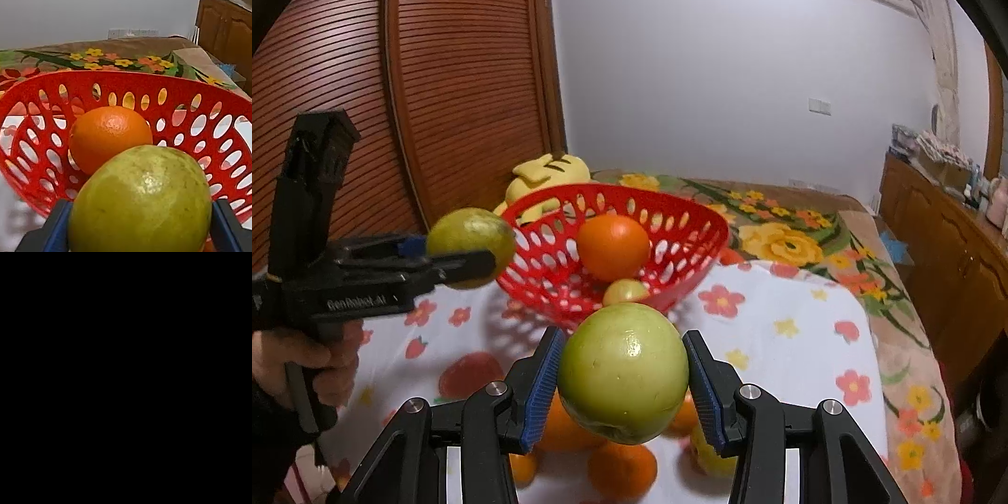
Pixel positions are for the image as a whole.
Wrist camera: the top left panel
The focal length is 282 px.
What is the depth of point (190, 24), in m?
2.309
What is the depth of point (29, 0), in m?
1.713
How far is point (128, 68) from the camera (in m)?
1.208
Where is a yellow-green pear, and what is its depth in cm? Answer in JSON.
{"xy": [139, 220], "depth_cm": 8.8}
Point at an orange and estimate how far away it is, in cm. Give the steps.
Position in the image: (110, 133)
Endpoints: (70, 152), (141, 116)
Size in the image = sqrt((141 - 70)**2 + (152 - 116)**2) = 80 px
True size ~ 7.9 cm
Distance from the camera = focal length * true size / size in the image = 282 * 7.9 / 80 = 27.8 cm
